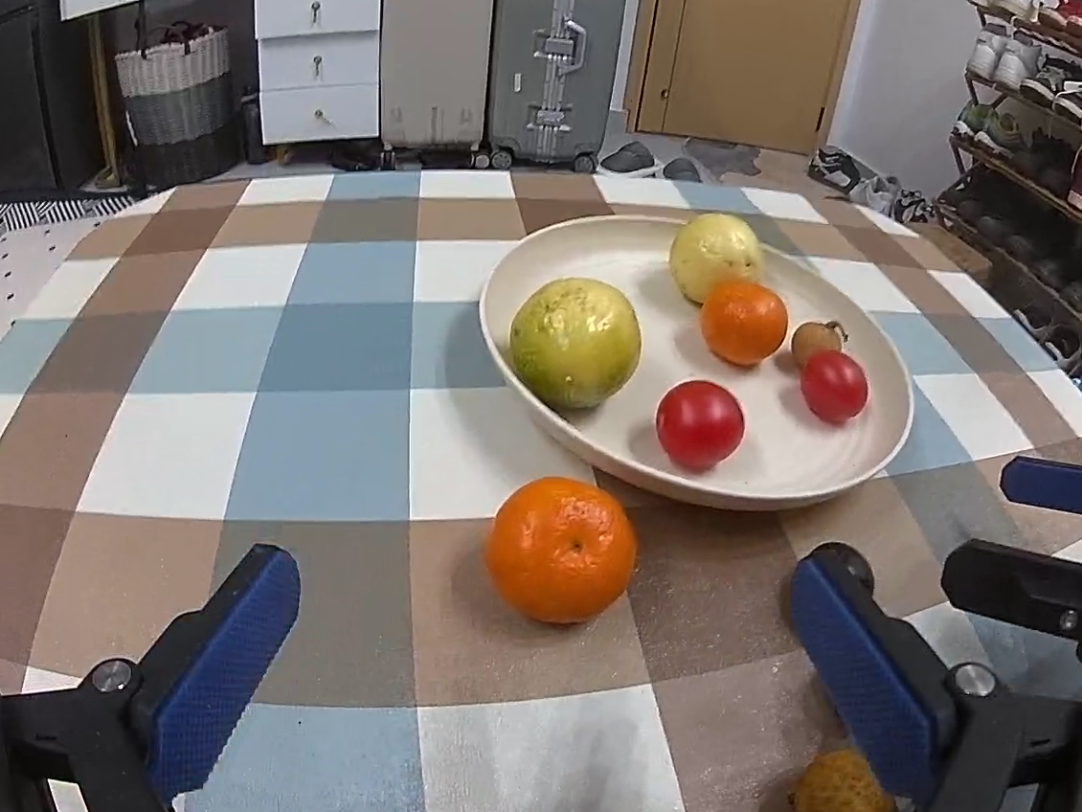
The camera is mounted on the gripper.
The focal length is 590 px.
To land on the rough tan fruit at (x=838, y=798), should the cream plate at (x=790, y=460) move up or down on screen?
down

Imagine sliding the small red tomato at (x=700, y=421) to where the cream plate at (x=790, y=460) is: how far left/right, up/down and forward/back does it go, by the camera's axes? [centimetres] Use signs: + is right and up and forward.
+5.3, -2.1, +3.1

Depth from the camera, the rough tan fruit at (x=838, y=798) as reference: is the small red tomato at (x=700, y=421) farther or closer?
farther

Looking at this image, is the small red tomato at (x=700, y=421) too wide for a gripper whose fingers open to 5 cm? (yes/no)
No

